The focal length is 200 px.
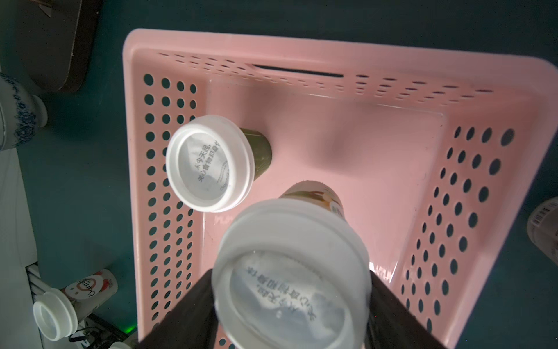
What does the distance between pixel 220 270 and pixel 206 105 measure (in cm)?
18.8

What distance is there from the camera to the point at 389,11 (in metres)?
0.161

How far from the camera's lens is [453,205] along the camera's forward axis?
0.133 meters

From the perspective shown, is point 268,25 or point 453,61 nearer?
point 453,61

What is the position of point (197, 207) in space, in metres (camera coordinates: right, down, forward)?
(-0.067, 0.026, 0.151)

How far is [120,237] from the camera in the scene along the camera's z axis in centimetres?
33.5

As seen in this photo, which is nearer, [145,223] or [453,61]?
[453,61]

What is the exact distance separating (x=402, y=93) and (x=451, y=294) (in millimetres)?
121

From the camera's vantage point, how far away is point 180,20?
0.752ft

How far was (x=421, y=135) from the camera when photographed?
0.551 feet

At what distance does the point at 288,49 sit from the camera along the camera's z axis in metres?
0.106

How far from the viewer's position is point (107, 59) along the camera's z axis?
27.7 centimetres

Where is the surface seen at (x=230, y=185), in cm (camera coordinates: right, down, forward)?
(-3.8, 1.0, 14.3)

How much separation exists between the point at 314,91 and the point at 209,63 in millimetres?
90

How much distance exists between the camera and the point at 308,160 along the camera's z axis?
20.4 cm

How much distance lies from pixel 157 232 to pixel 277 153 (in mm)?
144

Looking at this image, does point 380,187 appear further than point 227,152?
Yes

